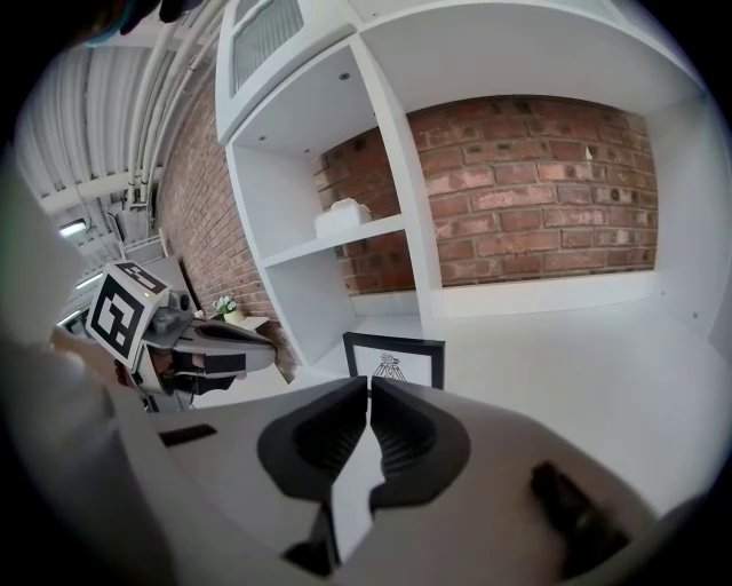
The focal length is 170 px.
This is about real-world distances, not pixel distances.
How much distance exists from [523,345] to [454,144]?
0.481 metres

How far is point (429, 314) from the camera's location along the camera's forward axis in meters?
0.194

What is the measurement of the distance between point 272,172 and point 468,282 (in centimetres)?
55.4

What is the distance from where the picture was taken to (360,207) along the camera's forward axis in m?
0.325

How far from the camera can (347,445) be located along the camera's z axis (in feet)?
0.250

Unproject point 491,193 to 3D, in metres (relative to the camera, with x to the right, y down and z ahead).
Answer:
(0.299, -0.245, 0.347)

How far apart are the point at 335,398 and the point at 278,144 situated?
440 mm

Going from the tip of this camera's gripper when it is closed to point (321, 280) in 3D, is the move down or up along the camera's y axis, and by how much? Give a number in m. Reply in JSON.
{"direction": "up", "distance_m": 0.081}

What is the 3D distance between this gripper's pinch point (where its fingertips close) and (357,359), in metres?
0.165

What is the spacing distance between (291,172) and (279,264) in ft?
0.752

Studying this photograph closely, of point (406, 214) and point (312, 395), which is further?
point (406, 214)

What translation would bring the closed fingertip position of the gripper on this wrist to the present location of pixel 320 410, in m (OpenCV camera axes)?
(-0.014, -0.004, -0.044)

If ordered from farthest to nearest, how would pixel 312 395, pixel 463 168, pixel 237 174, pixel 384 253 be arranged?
pixel 384 253 > pixel 463 168 > pixel 237 174 > pixel 312 395

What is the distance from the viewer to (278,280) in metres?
0.308

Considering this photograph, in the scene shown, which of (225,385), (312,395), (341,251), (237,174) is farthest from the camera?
(341,251)

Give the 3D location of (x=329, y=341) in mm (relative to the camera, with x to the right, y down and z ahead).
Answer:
(-105, 126, 427)

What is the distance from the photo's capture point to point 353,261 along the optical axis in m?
0.568

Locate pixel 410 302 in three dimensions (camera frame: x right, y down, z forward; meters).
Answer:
(0.104, 0.028, 0.453)

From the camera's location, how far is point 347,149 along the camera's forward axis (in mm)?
424

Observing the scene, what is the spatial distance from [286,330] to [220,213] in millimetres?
970

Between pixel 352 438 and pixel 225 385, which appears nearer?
pixel 352 438

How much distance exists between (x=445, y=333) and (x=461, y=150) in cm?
45.1

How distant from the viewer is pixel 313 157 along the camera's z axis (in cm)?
37.4

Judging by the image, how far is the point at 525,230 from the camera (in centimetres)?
34.5

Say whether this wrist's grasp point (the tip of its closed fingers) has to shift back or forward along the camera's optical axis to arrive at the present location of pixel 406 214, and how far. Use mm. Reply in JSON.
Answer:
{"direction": "forward", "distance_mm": 54}

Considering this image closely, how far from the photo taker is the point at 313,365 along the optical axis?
0.359 metres
